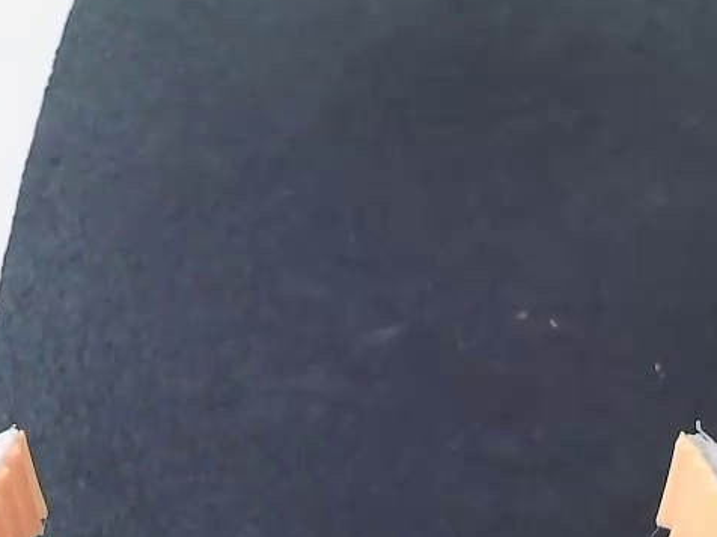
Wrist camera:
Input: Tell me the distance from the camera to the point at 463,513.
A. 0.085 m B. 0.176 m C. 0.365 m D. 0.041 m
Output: C
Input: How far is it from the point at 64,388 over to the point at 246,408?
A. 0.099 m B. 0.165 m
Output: A
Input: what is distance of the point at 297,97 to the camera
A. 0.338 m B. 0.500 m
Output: B
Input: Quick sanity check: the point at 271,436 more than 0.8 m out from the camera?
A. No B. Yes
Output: A
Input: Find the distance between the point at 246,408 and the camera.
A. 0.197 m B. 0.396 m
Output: B
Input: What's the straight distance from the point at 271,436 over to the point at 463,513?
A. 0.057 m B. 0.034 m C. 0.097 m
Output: C
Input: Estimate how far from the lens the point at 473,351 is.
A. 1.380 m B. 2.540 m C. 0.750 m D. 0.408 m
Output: D
